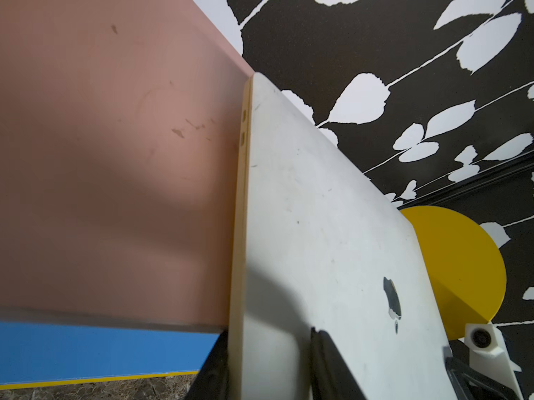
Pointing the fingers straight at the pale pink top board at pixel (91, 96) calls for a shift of 6.8 centimeters left and 8.2 centimeters up.
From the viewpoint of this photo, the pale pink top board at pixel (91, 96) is 8.8 centimeters away.
